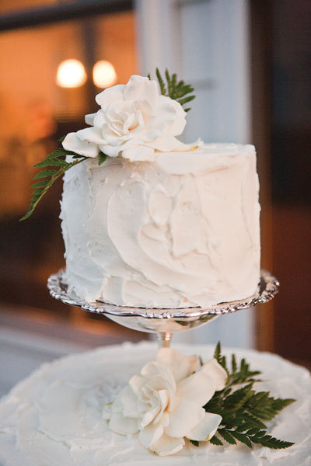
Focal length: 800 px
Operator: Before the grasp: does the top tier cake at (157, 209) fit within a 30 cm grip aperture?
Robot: Yes.
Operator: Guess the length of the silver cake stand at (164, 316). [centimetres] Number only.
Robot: 17.9
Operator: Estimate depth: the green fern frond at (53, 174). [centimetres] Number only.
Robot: 59.5
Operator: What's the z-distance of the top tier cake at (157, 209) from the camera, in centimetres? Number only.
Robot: 60.8
